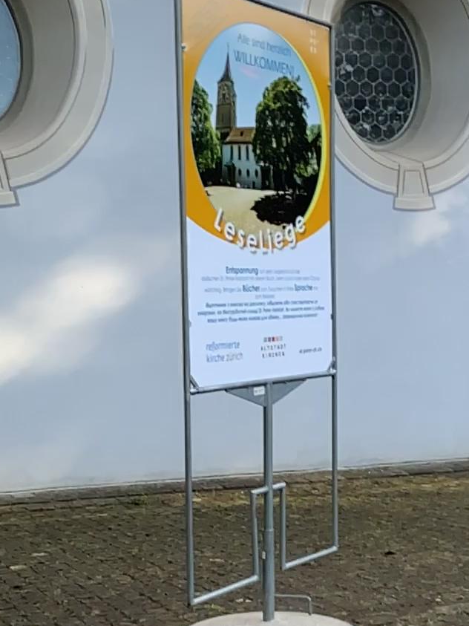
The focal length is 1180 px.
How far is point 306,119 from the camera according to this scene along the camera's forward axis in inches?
174

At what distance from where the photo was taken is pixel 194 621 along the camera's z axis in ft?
14.2

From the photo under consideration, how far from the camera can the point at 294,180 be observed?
4.36 metres

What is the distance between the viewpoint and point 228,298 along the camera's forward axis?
3.99 meters

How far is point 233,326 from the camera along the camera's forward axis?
158 inches

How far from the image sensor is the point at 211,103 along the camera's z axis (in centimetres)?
394
